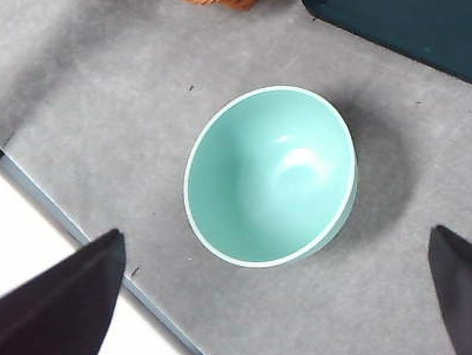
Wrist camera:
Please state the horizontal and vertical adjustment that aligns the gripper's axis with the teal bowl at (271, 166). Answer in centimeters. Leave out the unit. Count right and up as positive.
[-0.4, -9.9]

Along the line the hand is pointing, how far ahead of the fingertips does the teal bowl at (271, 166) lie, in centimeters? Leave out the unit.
23.8

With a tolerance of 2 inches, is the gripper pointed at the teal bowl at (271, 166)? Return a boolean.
false

